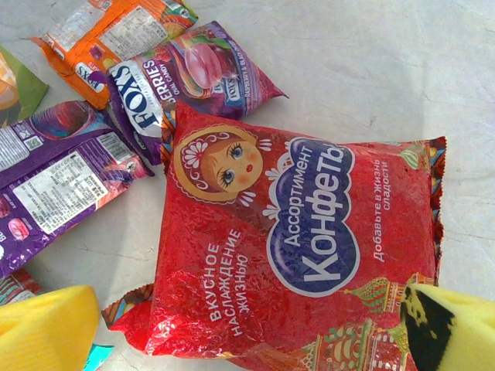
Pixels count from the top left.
In the image, is the orange packet at pixel (109, 35) down or up with respect to the large red packet at pixel (294, 256)? up
Moving the large red packet at pixel (294, 256) horizontally to reach the orange packet at pixel (109, 35): right or left? left
Depth relative to the camera, the large red packet at pixel (294, 256) vs the orange packet at pixel (109, 35): closer or farther? closer
